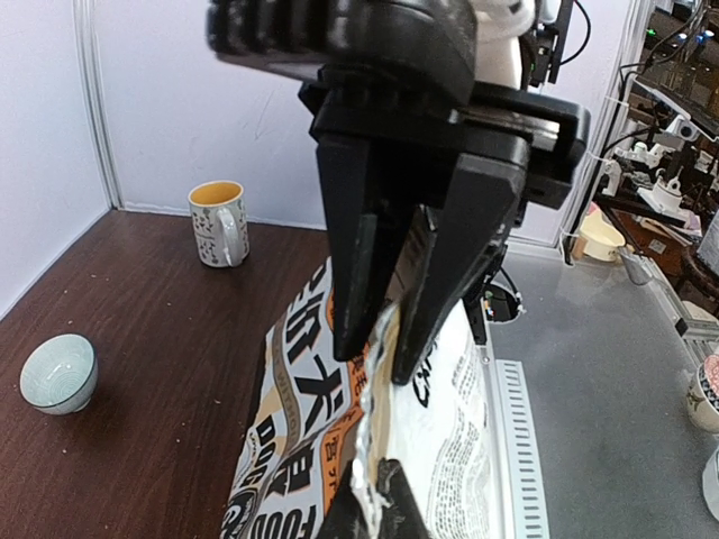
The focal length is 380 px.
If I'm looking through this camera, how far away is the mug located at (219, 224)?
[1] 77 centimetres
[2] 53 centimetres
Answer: 2
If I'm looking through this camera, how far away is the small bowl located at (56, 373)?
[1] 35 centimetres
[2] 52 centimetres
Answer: 1
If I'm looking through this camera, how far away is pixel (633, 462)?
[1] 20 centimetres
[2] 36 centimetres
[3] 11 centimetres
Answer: 2
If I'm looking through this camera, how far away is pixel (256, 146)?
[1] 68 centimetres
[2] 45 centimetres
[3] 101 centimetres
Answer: 1
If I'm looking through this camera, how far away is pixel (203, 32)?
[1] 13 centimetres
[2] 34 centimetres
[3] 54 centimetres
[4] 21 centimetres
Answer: 3
